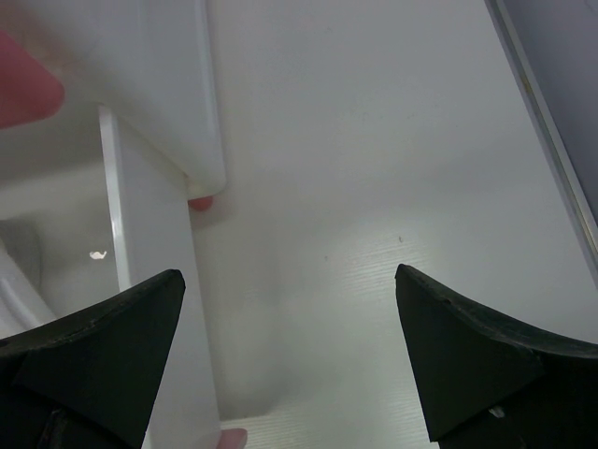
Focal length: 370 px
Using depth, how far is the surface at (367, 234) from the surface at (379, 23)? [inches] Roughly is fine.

about 12 inches

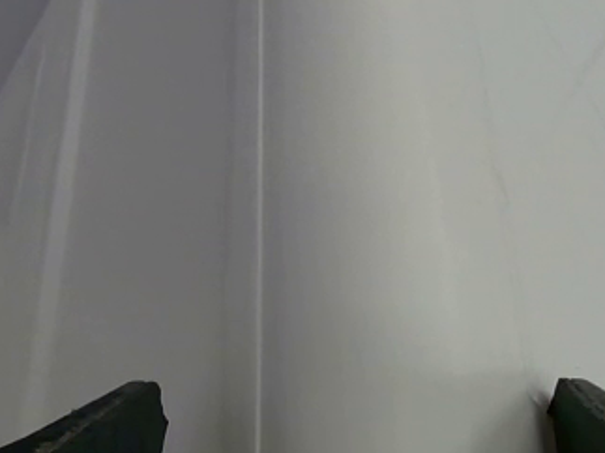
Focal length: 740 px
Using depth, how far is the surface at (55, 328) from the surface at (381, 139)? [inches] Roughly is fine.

about 6 inches

